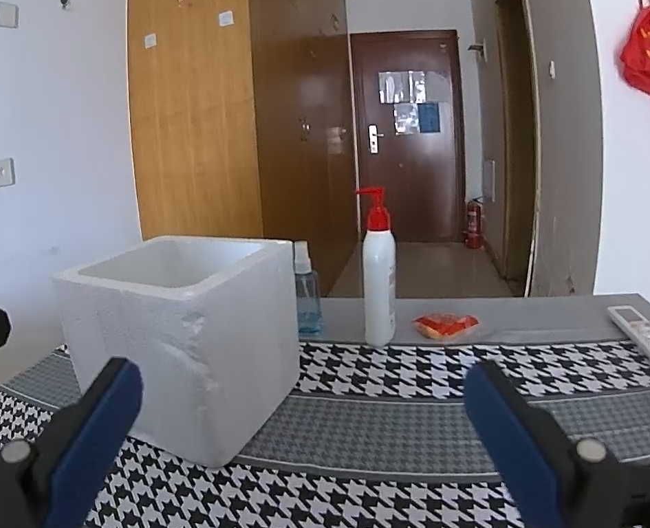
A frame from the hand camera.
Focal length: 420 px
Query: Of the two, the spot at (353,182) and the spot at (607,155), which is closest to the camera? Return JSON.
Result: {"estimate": "spot at (607,155)"}
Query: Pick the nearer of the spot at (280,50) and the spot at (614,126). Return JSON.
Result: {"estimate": "spot at (614,126)"}
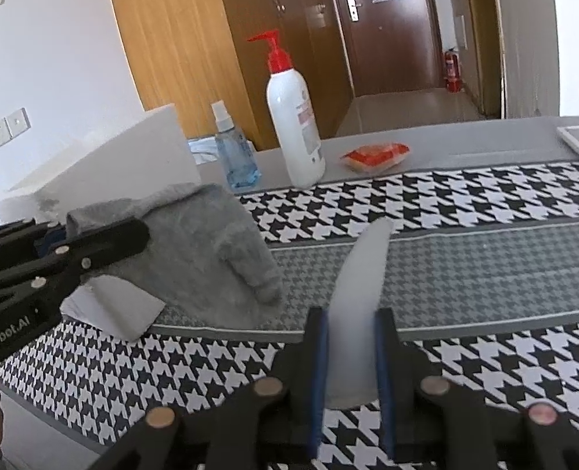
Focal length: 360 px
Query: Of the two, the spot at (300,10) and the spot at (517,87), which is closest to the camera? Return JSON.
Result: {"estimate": "spot at (517,87)"}
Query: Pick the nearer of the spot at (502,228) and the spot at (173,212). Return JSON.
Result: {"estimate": "spot at (173,212)"}
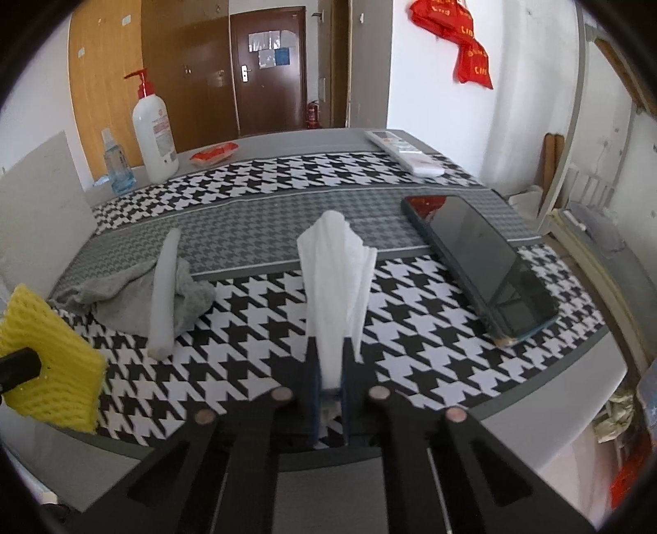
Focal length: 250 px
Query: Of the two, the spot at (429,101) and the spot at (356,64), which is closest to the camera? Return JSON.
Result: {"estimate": "spot at (429,101)"}
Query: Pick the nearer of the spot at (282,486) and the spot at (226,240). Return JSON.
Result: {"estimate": "spot at (282,486)"}
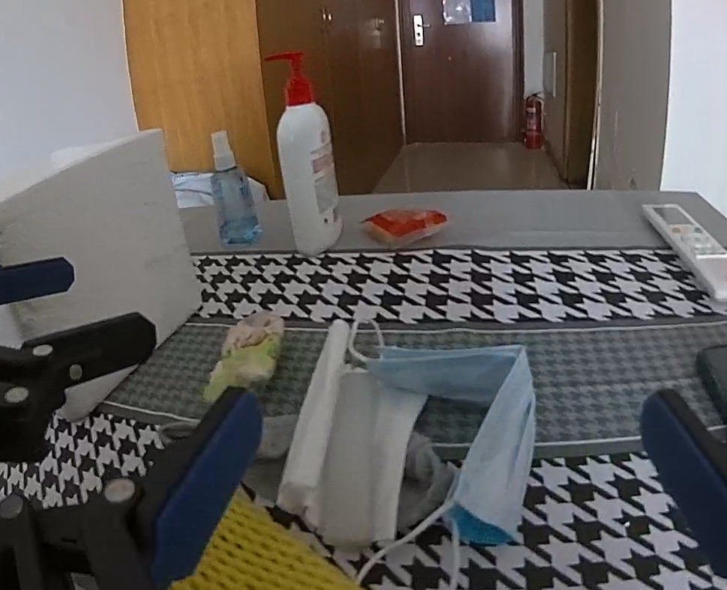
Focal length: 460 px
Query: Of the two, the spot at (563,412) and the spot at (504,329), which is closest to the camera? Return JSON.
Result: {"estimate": "spot at (563,412)"}
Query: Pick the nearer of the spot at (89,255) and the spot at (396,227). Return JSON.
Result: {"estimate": "spot at (89,255)"}
